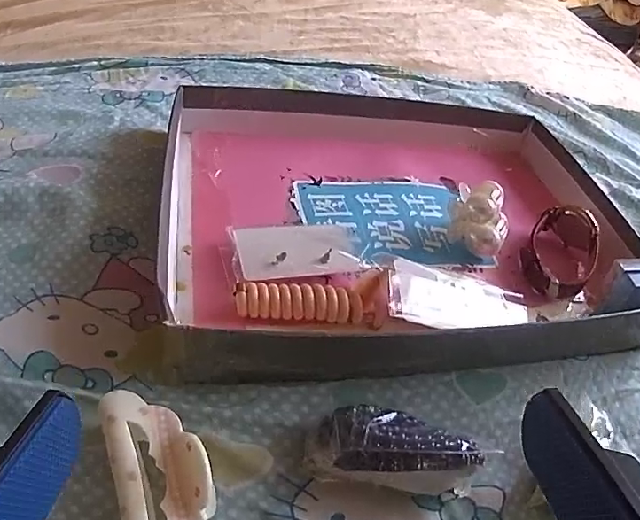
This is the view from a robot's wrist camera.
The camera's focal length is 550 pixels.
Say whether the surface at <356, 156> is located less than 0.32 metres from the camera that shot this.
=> no
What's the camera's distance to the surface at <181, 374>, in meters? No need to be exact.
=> 0.23 metres
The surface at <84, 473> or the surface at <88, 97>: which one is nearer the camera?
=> the surface at <84, 473>
